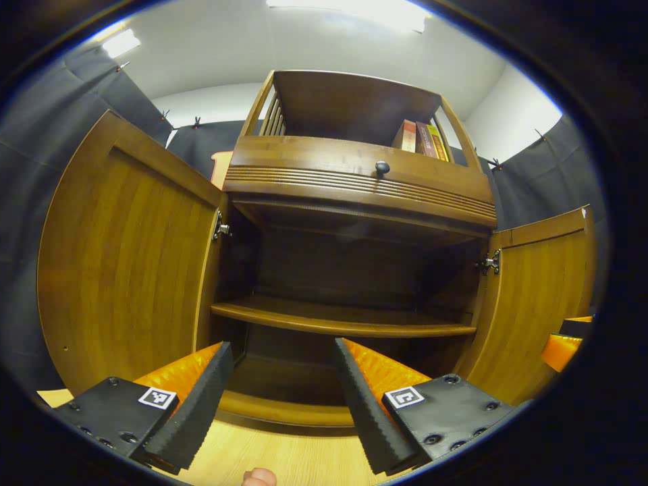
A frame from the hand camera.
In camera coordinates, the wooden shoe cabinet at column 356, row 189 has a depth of 35.9 centimeters.
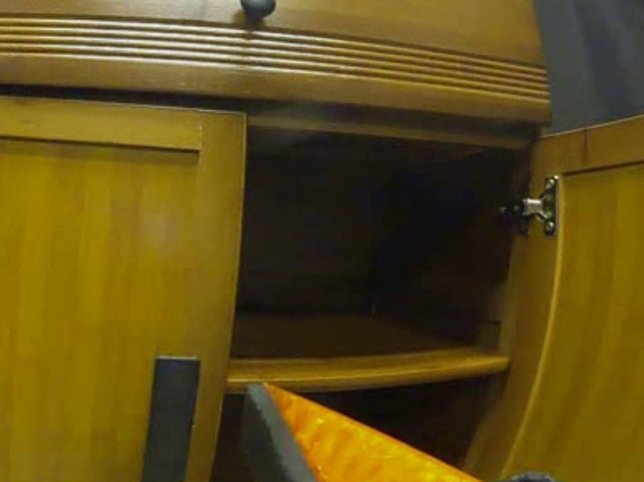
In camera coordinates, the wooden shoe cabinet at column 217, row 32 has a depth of 35.7 centimeters.
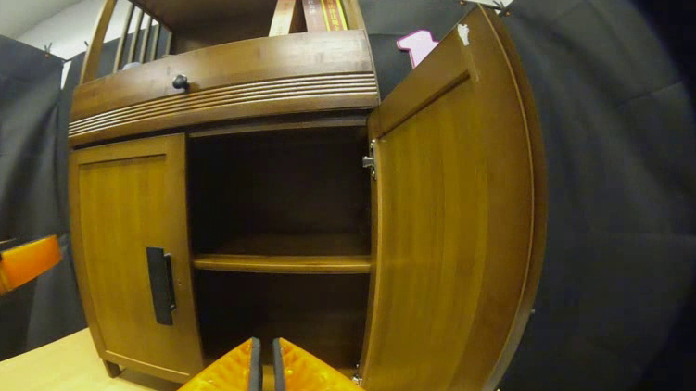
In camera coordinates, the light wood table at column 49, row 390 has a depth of 25.3 centimeters.
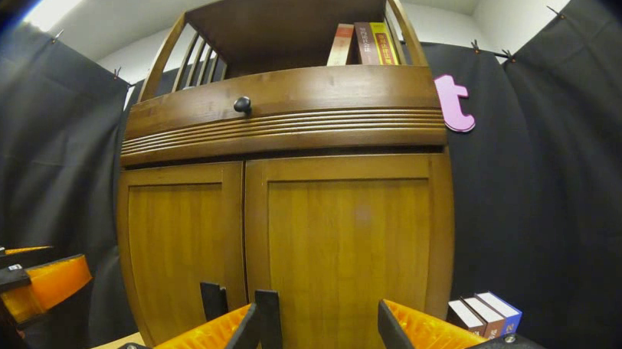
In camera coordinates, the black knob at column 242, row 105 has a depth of 34.2 centimeters.
